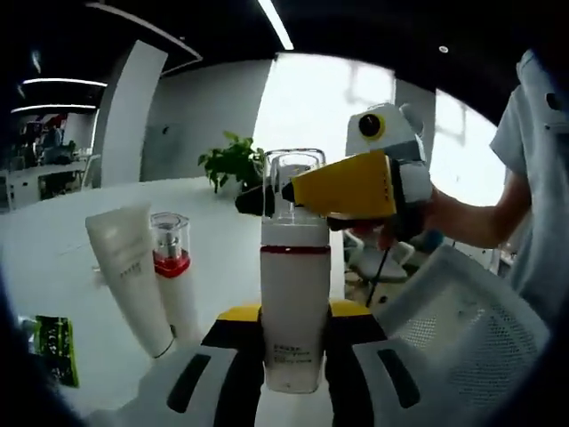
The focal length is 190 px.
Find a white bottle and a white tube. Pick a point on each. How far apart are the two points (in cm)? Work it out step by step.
White bottle: pixel (295, 236), depth ≈ 8.0 cm
White tube: pixel (129, 222), depth ≈ 9.6 cm
Offset across the image ≈ 11.3 cm
Depth offset = 9.6 - 8.0 = 1.6 cm
Straight-line distance = √(offset across the image² + depth offset²) = √(11.3² + 1.6²) = 11.4 cm
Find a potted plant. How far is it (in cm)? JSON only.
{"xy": [237, 162], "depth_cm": 91.0}
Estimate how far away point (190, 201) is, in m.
0.759
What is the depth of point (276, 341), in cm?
7.7
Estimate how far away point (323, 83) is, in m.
2.067
